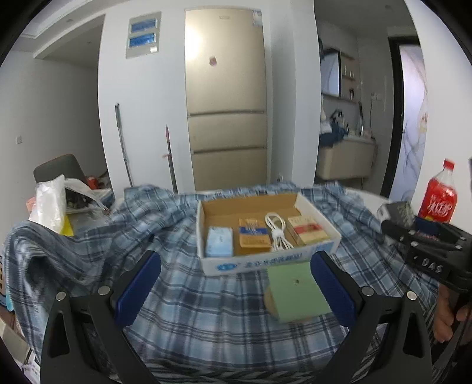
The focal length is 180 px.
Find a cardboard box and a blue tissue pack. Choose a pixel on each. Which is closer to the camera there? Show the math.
Cardboard box: at (220, 212), depth ≈ 41.7 cm
Blue tissue pack: at (218, 239), depth ≈ 30.2 cm
Depths: 30.2 < 41.7
Closer: blue tissue pack
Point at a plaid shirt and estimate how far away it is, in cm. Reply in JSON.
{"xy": [200, 328], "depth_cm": 18.2}
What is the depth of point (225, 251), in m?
0.275
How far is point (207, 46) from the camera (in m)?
0.832
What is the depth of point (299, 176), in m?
1.468
